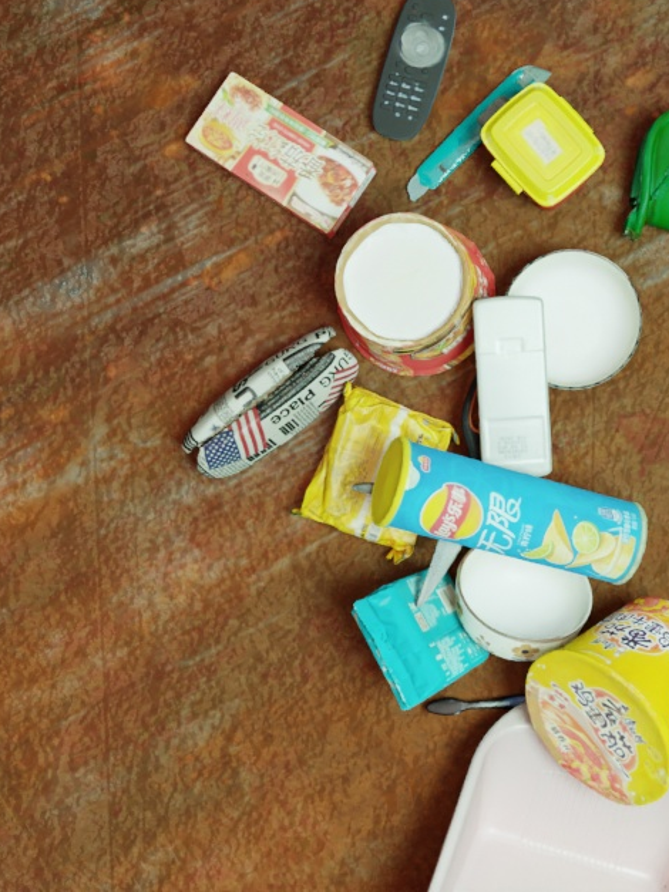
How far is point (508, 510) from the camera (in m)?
0.99
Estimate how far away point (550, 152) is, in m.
1.07
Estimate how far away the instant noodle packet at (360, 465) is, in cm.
111.1
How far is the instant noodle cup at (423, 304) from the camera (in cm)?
108.8
